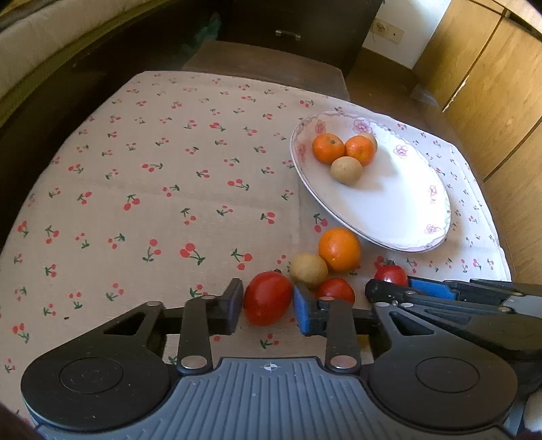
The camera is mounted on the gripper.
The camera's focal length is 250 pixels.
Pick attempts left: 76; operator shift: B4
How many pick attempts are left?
There are 76 pick attempts left.

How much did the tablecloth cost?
I can't tell the tablecloth's price from the photo.

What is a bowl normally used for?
It is normally used to hold or serve food.

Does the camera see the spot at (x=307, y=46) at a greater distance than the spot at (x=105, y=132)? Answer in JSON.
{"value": true}

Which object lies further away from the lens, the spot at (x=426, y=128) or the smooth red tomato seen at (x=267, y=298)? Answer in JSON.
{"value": "spot at (x=426, y=128)"}

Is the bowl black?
No, it's white.

